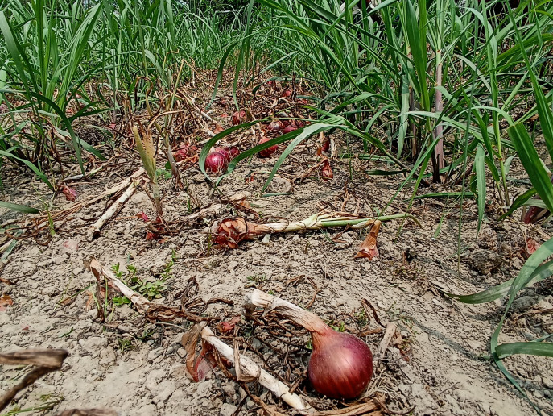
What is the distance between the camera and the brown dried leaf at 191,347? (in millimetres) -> ~505 mm
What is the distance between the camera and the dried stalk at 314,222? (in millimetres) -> ~729 mm
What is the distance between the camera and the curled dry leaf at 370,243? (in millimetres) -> ~673 mm
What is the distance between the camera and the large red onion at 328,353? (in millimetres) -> ~485 mm
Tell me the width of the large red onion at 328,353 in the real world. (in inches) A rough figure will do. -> ~2 in
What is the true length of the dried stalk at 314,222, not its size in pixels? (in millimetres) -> ~284 mm
